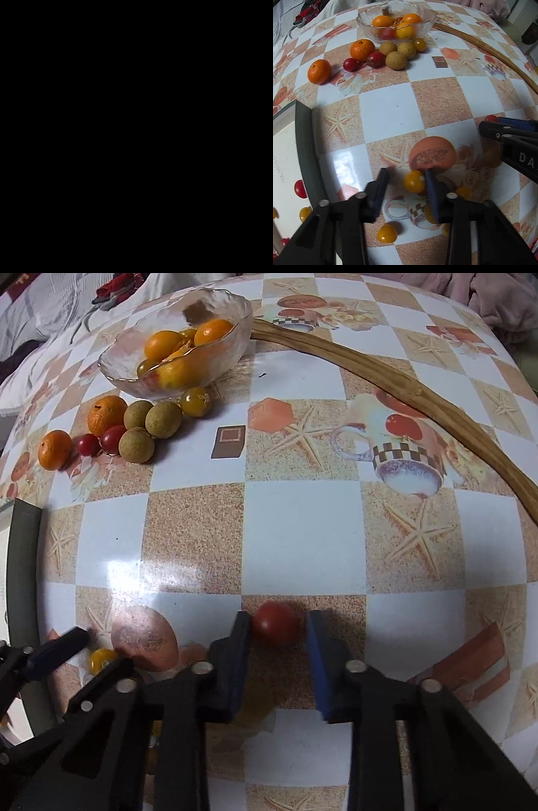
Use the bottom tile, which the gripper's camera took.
What's the distance from my viewpoint to the long curved wooden stick at (428,397) in centimeters? Reply in plain English.

Estimated at 13.3 centimetres.

does the red cherry tomato at (275,623) sit further than 6.5 centimetres away from the lens
True or false?

True.

Which is the closer of the two, pixel (399,441) or pixel (367,659)? Reply in plain English.

Pixel (367,659) is the nearer one.

Pixel (369,499) — depth in centimeters? Reply in plain English.

Somewhere near 13.3 centimetres.

closer to camera: pixel (389,583) or pixel (320,667)? Reply in plain English.

That's pixel (320,667).

how far is the long curved wooden stick at (428,397) from the red cherry tomato at (275,623) in real life
Give it in centimeters. Reply in plain English.

About 17.9 centimetres, straight-line.

Give me the direct distance from pixel (389,583) to pixel (320,667). Give it in centimeters. Reply in plain English.

Just about 6.6 centimetres.

